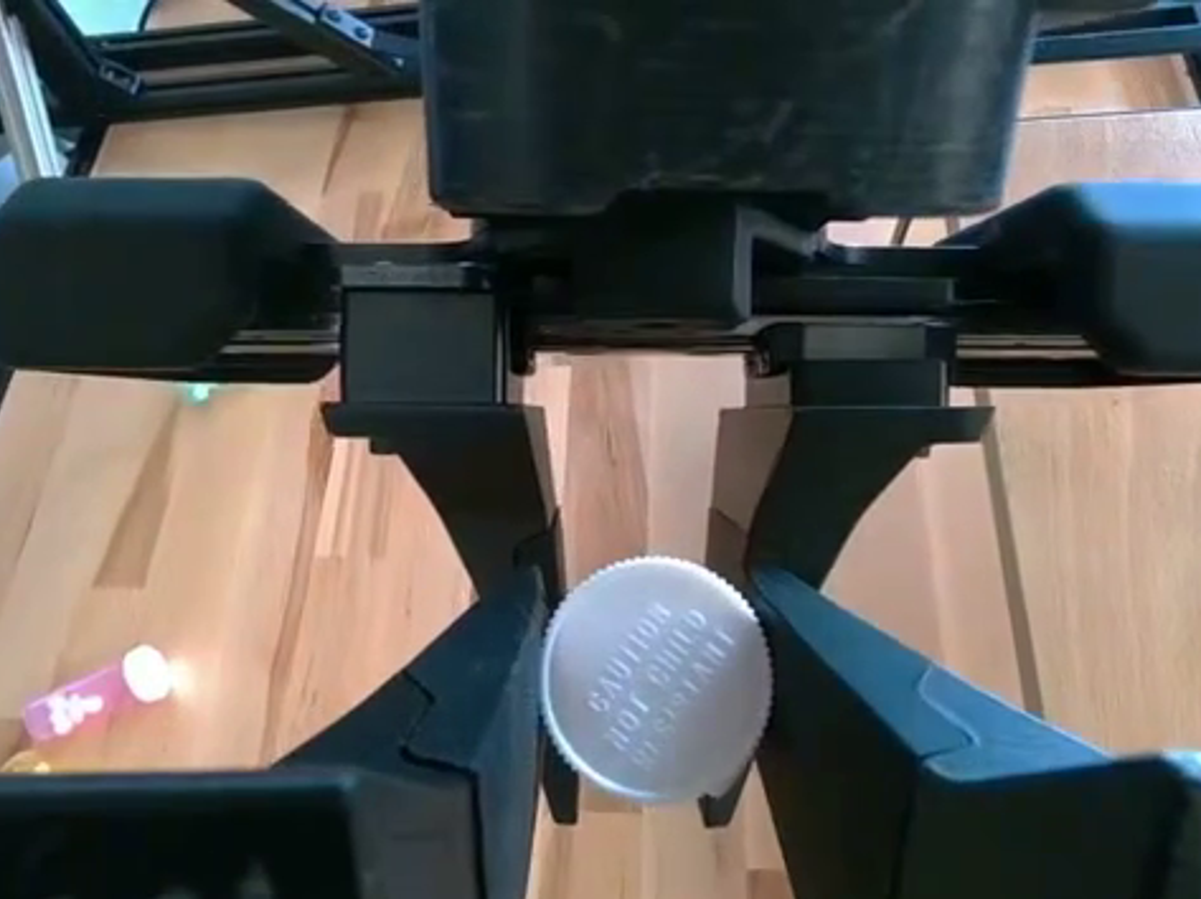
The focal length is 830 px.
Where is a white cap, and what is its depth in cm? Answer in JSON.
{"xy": [658, 674], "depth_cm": 8.9}
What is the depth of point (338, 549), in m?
0.430
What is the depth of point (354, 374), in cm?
11.7
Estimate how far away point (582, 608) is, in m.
0.091
